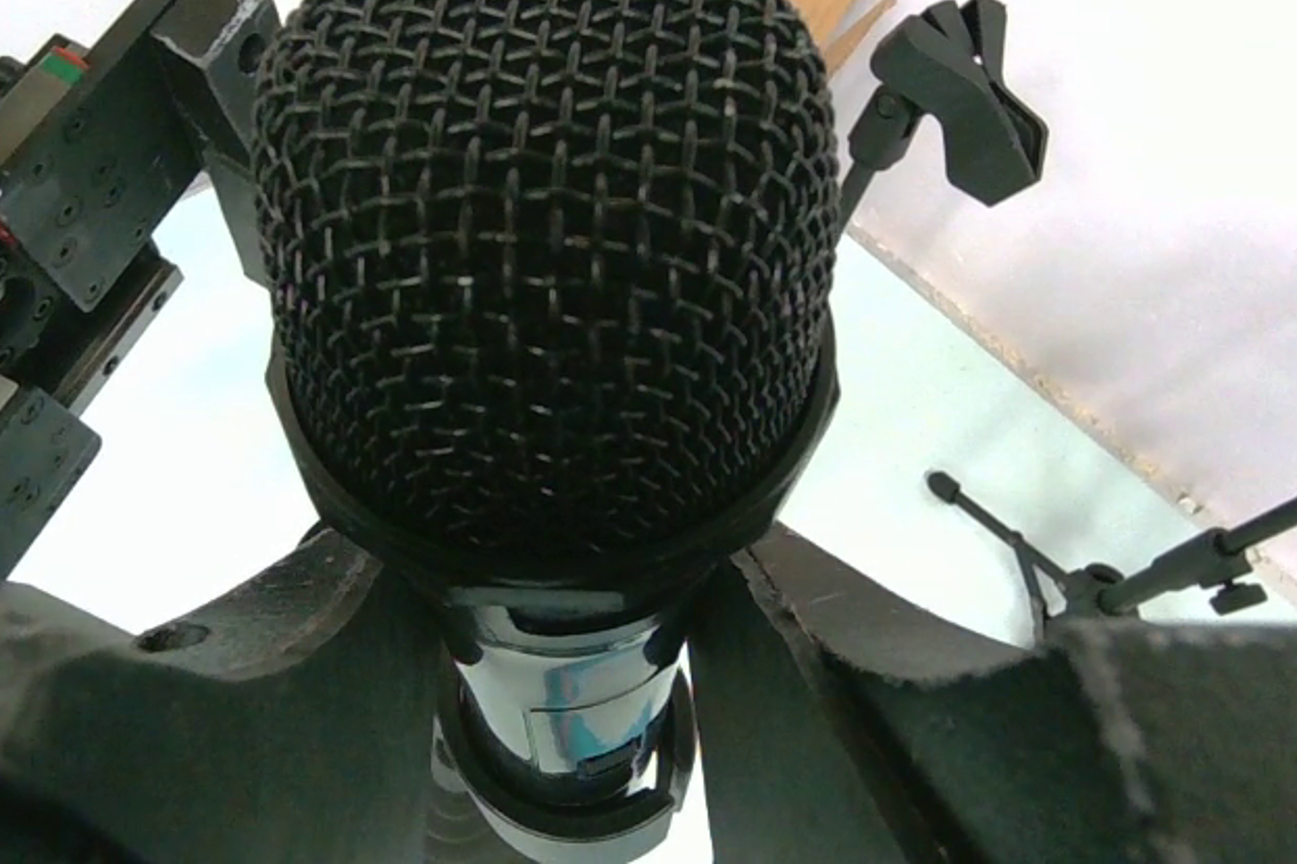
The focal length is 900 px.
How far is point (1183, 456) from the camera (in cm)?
61.3
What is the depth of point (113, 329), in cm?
21.8
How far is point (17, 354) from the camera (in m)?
0.195
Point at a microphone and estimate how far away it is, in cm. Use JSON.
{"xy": [544, 140], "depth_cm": 6.2}
